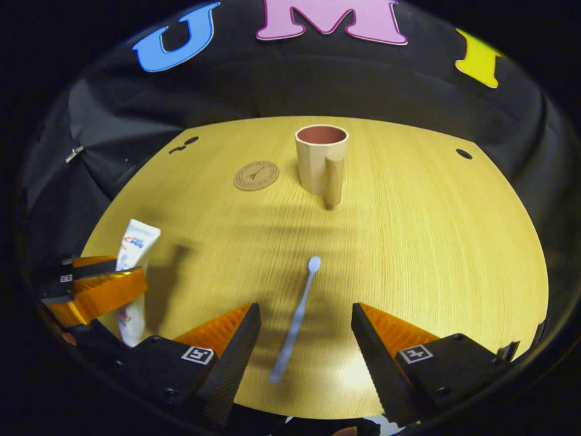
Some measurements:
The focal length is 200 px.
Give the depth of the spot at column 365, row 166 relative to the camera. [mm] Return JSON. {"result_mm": 339}
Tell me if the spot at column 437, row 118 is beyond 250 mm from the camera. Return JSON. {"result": true}
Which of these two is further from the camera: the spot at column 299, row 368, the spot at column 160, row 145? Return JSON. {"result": "spot at column 160, row 145"}
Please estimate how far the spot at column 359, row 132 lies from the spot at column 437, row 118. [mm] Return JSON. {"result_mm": 276}
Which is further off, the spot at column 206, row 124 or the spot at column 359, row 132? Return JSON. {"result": "spot at column 206, row 124"}
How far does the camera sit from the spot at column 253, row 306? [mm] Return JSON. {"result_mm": 136}
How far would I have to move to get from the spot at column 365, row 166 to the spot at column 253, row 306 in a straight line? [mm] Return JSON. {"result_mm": 325}
